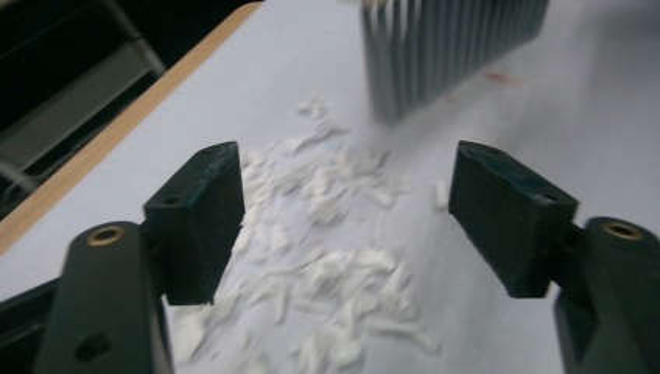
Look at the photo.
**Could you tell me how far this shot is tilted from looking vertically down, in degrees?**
42

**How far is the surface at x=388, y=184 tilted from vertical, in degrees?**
90

